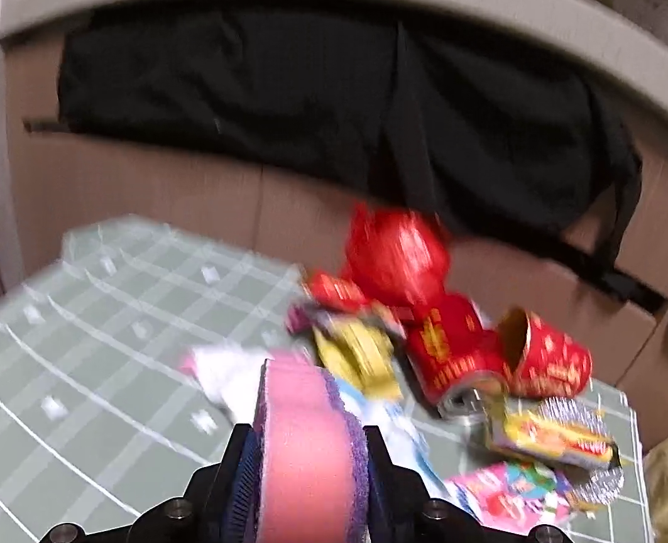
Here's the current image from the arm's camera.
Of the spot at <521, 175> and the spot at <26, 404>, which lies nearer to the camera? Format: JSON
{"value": "spot at <26, 404>"}
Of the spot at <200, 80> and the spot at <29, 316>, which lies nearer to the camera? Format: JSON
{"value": "spot at <29, 316>"}
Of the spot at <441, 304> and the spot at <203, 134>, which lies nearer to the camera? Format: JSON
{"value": "spot at <441, 304>"}
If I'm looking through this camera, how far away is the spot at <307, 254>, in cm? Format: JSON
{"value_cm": 39.8}
